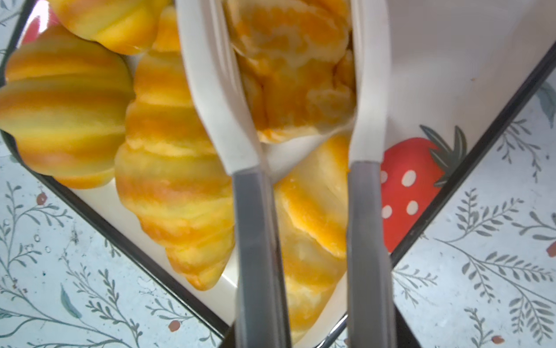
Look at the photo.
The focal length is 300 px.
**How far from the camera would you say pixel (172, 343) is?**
Approx. 24.3 centimeters.

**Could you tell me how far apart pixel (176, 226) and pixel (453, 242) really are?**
Approx. 15.1 centimeters.

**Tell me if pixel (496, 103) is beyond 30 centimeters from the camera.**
No.

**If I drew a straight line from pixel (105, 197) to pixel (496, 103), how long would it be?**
Approx. 24.3 centimeters.

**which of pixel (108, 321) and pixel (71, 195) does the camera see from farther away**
Pixel (108, 321).

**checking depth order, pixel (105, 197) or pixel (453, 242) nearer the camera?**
Pixel (453, 242).

